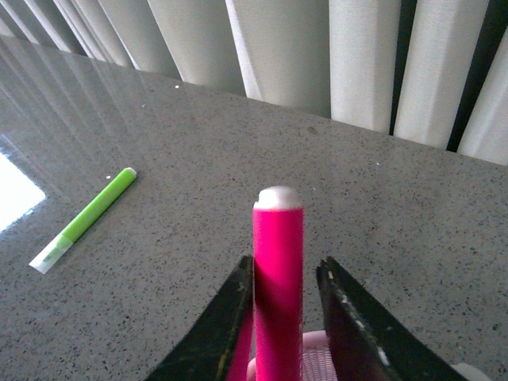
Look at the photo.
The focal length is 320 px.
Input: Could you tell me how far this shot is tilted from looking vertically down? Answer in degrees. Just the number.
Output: 45
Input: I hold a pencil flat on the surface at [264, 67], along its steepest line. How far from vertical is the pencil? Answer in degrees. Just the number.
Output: 9
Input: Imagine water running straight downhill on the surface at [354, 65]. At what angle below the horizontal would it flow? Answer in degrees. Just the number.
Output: 79
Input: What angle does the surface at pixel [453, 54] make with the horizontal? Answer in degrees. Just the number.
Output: 83
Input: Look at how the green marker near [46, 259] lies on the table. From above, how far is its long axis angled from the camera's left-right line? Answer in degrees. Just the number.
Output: 58
